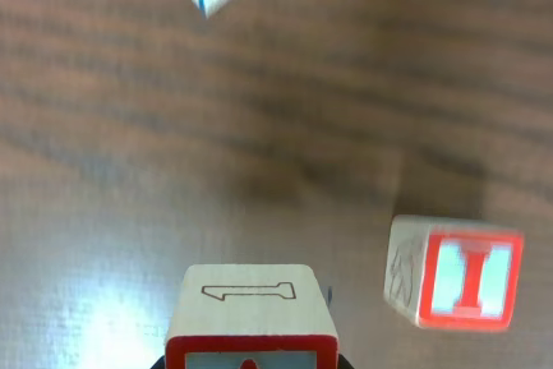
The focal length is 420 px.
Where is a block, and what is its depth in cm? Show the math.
Pixel: (252, 340)
Opposite edges: (165, 361), (336, 361)
Size in pixels = 336 - 165 = 171 px
Actual size ~ 3.0 cm
Depth = focal length * actual size / size in pixels = 420 * 3.0 / 171 = 7.4 cm
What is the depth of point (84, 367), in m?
0.155
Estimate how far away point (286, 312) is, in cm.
8.0
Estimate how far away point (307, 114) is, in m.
0.145
